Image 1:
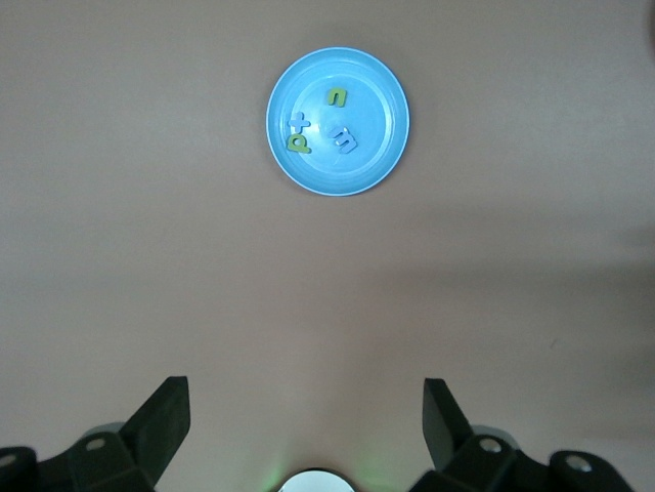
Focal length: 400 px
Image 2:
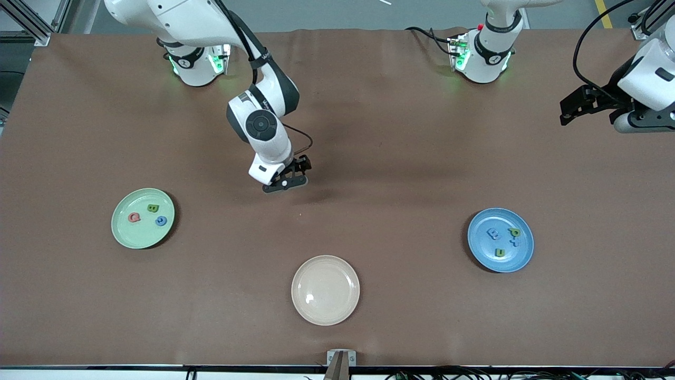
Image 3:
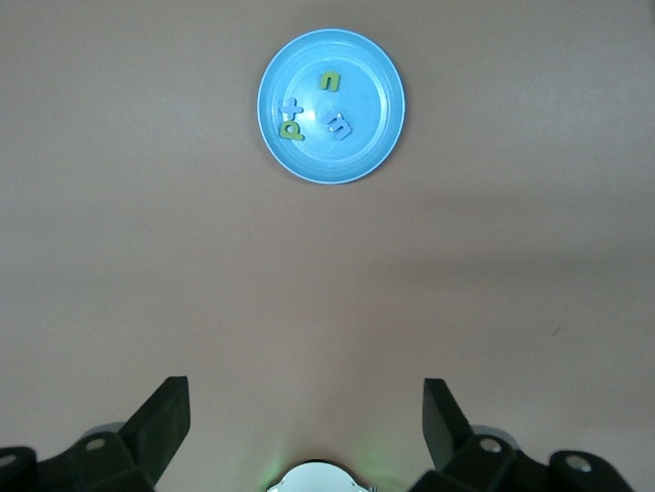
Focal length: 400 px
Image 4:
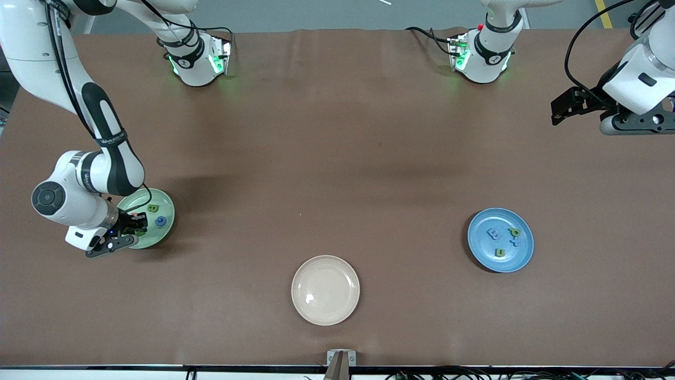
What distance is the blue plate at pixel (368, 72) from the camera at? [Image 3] 533 mm
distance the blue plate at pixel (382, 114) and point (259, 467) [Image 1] 630 mm
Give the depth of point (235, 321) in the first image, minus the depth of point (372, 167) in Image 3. 94 mm
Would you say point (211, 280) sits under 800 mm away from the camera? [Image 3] yep
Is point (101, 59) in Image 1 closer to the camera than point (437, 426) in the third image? nope
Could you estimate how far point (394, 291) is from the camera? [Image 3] 613 mm
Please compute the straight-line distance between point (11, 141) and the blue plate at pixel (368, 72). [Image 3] 538 mm
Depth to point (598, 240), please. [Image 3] 580 mm
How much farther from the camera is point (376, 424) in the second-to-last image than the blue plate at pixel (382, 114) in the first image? 108 mm
